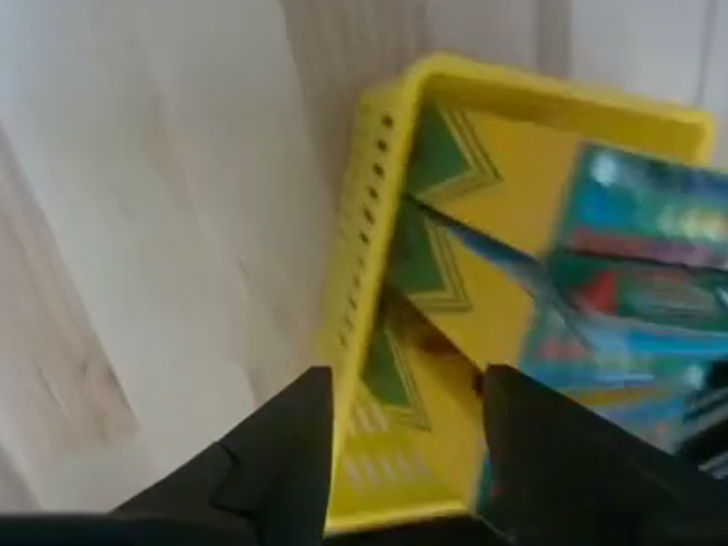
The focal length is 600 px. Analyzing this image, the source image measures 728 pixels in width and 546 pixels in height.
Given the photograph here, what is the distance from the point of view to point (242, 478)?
0.064 m

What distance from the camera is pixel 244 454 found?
0.070 meters

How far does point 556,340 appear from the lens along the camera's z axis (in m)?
0.130

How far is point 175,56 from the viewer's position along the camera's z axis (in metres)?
0.180

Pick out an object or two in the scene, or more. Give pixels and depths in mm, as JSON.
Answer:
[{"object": "yellow basket", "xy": [376, 260], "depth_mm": 164}, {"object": "green-blue packet", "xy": [663, 253], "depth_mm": 142}]

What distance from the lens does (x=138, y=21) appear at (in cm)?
17.2

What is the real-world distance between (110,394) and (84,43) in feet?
0.387

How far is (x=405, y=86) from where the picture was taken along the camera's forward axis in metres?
0.150

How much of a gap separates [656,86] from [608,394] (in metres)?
0.165

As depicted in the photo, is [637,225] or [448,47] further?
[448,47]

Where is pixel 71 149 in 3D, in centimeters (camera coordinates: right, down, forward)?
(-8.7, -3.7, 17.9)

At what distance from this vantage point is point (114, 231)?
0.193m

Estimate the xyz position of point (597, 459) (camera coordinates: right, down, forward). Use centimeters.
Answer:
(2.7, 2.2, 6.9)

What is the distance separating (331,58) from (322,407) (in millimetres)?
143

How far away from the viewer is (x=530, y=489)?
0.276 feet

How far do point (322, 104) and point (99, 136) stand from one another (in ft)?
0.232

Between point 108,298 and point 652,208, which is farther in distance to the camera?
point 108,298

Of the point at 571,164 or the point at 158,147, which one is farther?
the point at 158,147
